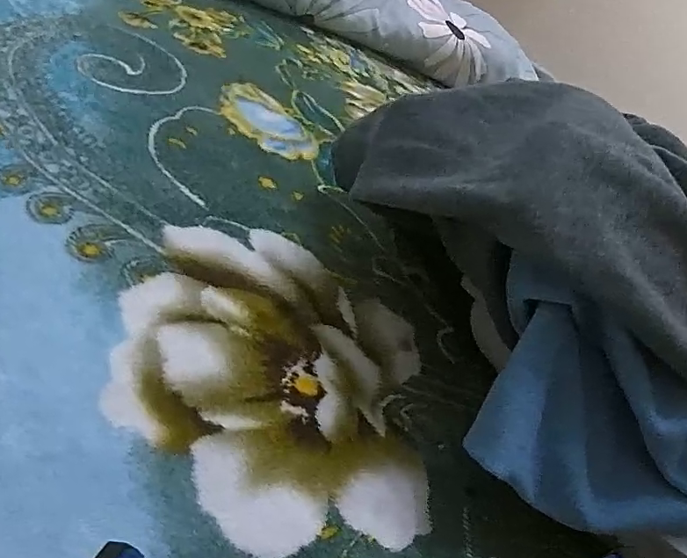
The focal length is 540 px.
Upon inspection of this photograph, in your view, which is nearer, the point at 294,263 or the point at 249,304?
the point at 249,304

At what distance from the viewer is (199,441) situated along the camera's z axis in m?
0.176

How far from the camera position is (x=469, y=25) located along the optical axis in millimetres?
674

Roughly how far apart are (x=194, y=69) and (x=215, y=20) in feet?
0.366

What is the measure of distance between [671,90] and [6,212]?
219.0cm

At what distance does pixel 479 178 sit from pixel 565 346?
73 millimetres

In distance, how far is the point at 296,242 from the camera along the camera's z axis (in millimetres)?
282

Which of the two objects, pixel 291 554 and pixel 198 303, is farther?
pixel 198 303

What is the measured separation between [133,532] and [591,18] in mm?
2505

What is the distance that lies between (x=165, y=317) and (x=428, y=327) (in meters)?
0.152

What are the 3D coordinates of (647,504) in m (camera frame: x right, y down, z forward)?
(0.121, 0.084, 0.174)

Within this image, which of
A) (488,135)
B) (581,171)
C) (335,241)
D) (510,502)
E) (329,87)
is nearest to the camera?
(581,171)

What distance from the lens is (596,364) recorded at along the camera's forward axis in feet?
0.632

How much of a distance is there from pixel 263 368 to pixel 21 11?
1.000 ft

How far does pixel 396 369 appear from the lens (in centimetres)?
26.0

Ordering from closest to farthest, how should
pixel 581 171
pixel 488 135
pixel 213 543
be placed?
pixel 213 543
pixel 581 171
pixel 488 135

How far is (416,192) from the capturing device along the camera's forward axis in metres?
0.210

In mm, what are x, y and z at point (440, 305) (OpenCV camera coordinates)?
(59, 15, 322)

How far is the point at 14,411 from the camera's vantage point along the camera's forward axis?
0.145 meters

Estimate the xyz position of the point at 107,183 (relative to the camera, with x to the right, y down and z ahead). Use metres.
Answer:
(-0.110, -0.049, 0.235)

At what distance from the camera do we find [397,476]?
0.215 m

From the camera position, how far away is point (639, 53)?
5.990 feet

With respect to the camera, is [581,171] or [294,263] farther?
[294,263]
